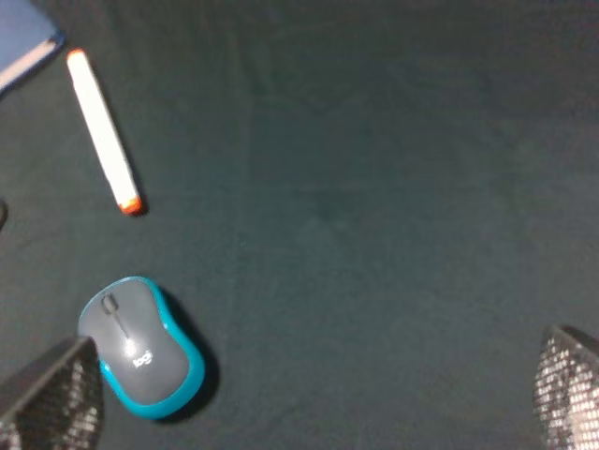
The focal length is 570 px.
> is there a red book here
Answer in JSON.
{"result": false}
> From the camera, how far is the point at (251, 318)? Use centimeters. Answer in JSON.
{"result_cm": 39.0}
> How far is the point at (199, 155) from where the picture was taken? Use centimeters. Answer in JSON.
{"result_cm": 43.9}
> Does this frame include the mouse? Answer in JSON.
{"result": true}
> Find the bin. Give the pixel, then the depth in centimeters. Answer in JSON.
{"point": null, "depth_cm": null}
